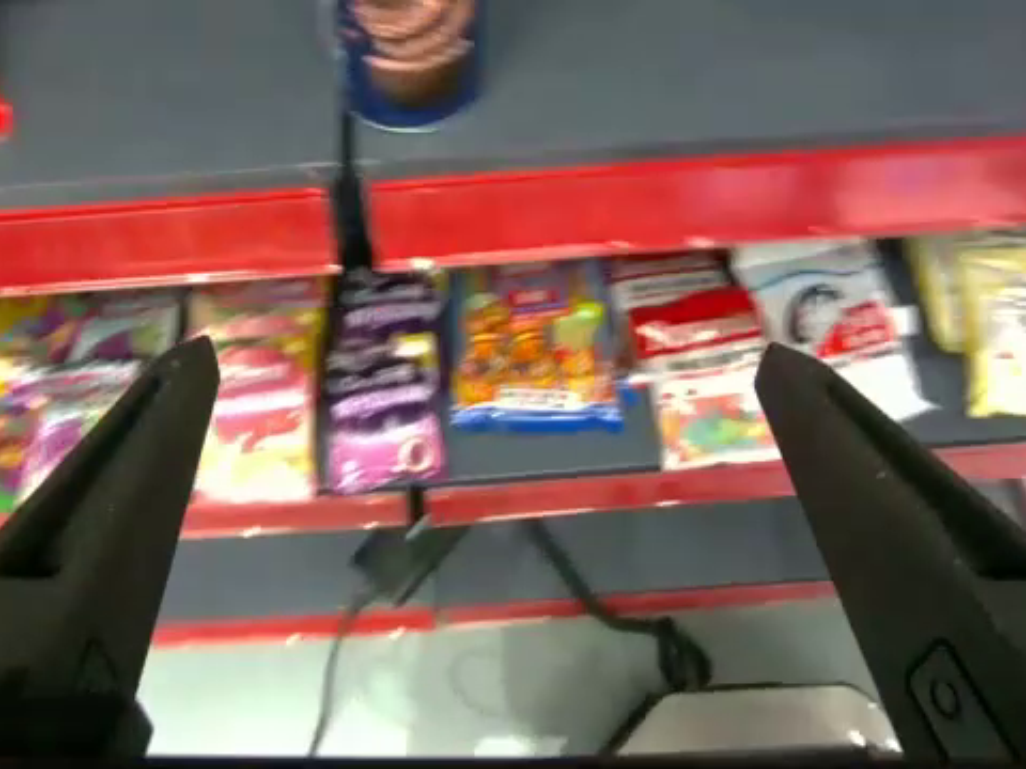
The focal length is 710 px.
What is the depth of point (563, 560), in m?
0.997
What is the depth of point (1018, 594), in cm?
7.6
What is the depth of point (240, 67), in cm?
32.8
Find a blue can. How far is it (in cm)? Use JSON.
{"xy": [409, 39], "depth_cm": 26.4}
